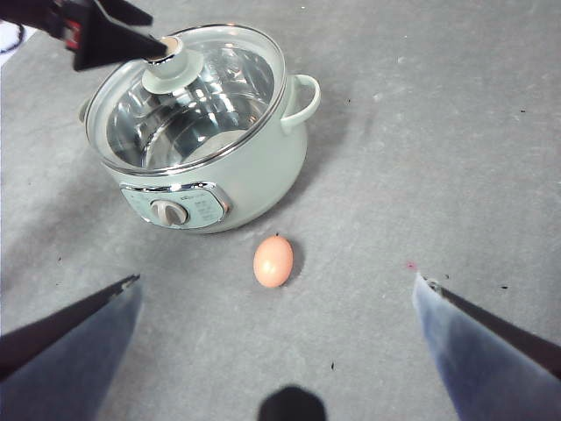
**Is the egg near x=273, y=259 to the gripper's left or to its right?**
left

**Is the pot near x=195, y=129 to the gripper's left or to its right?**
left

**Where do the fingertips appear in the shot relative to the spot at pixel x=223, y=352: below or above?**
Above.

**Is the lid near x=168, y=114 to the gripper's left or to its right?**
left

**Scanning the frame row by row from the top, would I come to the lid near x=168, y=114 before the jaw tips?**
Yes.

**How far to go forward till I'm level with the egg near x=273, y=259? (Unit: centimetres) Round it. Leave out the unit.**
25

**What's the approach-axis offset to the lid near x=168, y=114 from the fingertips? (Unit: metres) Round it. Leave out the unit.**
0.41

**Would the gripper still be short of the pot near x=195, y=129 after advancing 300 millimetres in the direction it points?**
Yes.

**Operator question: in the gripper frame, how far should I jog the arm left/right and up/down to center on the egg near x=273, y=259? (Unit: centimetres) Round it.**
1 left and 13 down

